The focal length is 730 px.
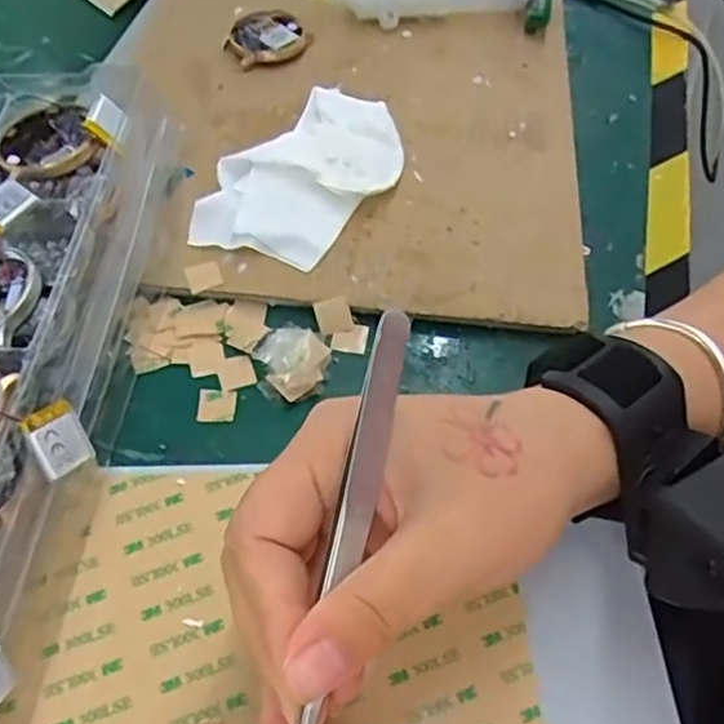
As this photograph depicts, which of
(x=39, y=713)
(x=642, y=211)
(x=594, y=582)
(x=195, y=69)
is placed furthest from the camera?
(x=195, y=69)

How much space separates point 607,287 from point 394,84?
0.170 metres

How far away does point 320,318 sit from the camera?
326mm

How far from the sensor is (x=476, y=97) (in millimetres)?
412

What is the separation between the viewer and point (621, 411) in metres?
0.223

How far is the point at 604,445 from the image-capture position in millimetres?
218

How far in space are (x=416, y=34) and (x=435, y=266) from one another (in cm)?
18.6

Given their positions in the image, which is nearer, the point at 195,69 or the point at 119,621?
the point at 119,621

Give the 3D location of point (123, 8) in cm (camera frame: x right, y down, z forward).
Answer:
(-15.8, -23.3, 48.3)

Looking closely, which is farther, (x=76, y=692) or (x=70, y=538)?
(x=70, y=538)

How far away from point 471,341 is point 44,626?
0.206 m

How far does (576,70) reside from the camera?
441mm

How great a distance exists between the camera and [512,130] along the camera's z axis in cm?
39.7

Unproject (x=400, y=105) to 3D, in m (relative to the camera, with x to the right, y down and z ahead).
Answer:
(0.021, -0.141, 0.406)

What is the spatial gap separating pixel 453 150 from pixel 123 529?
25.1cm

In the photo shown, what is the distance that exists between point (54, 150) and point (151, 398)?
117mm

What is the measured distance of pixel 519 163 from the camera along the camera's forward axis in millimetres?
383

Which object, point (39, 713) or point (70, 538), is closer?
point (39, 713)

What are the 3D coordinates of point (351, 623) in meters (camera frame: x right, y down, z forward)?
(-0.003, 0.064, 0.177)

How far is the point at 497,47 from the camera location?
44.0cm

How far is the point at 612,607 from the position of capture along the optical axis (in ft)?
0.842

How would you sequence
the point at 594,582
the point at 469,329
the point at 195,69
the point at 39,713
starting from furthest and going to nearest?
1. the point at 195,69
2. the point at 469,329
3. the point at 594,582
4. the point at 39,713

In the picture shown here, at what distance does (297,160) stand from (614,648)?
252mm
